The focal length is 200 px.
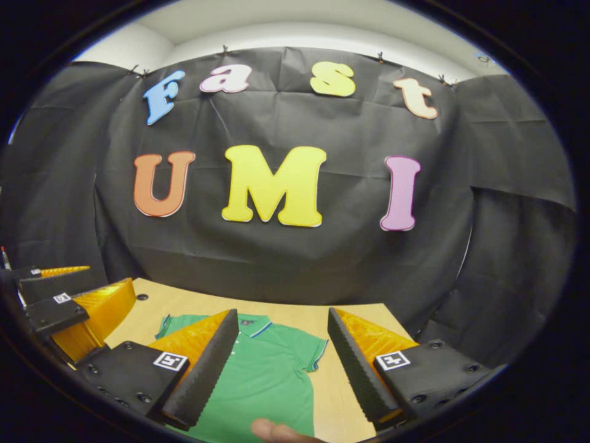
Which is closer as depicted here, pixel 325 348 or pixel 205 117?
pixel 325 348

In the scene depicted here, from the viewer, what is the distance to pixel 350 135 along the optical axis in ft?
2.336

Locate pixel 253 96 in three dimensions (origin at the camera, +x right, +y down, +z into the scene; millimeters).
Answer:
(-171, -637, 699)

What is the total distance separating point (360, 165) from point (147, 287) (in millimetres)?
1035

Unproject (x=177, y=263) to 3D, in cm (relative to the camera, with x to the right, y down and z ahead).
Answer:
(-46.5, 18.5, 66.6)

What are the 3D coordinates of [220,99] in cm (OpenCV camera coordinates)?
(-32.1, -62.9, 67.8)

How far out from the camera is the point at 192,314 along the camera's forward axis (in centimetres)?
53.6

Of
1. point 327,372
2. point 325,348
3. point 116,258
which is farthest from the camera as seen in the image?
point 116,258

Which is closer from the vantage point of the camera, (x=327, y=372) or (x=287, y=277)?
(x=327, y=372)

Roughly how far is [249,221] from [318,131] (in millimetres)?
478

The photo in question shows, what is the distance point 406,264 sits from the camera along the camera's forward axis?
0.722 metres

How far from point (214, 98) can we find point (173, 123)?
0.225 metres

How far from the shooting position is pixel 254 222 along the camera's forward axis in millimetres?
677

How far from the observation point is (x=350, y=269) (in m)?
0.716

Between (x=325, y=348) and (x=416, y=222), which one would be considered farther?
(x=416, y=222)

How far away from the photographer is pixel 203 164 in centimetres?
66.9

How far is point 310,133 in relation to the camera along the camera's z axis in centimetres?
70.5

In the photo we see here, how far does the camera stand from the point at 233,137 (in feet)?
2.243

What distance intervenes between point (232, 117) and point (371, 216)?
71.5cm

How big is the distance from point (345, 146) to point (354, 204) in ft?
0.872

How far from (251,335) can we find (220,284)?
0.283m

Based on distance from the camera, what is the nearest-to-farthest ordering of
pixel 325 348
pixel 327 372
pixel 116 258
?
1. pixel 327 372
2. pixel 325 348
3. pixel 116 258

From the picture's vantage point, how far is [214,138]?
2.222 feet
